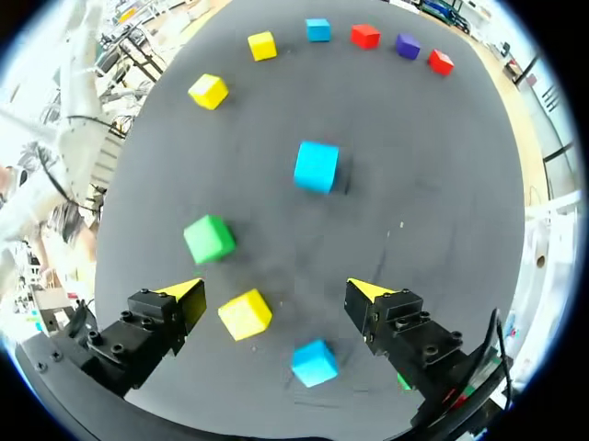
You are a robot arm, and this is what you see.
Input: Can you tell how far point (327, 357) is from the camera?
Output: 0.126 metres
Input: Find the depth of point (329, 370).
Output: 0.118 metres
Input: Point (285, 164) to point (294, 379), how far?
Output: 0.221 metres
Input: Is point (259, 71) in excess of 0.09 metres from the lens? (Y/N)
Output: Y
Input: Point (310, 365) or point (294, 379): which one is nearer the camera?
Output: point (310, 365)
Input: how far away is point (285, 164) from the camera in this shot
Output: 0.177 metres
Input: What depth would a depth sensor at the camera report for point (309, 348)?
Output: 0.142 metres
